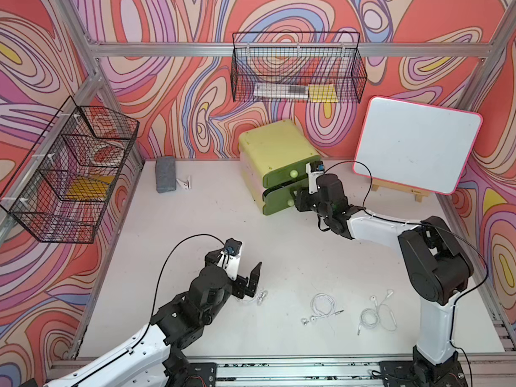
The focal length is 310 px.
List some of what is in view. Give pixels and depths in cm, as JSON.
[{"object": "grey whiteboard eraser", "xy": [166, 176], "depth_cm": 113.7}, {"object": "small white clip", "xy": [187, 184], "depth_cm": 111.6}, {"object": "pink framed whiteboard", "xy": [425, 147], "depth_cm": 107.3}]
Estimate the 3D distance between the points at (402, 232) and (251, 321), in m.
0.495
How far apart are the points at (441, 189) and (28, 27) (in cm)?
124.8
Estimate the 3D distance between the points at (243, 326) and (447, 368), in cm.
49.1
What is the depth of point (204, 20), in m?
0.870
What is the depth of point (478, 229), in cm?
100.9
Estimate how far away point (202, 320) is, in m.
0.607
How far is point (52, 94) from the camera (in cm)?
78.3
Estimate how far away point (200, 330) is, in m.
0.597
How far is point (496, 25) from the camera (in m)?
0.862
